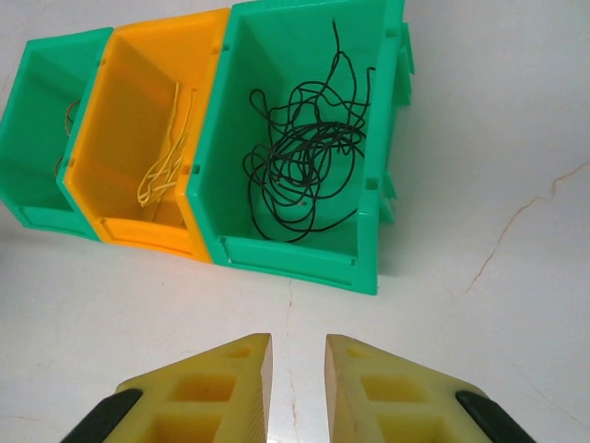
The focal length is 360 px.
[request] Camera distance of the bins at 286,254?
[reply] roughly 232 millimetres
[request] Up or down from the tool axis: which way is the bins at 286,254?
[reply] down
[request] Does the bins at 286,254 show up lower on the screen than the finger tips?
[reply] no
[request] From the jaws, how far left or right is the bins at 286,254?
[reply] 7 millimetres left
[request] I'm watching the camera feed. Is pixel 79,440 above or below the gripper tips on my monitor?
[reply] below
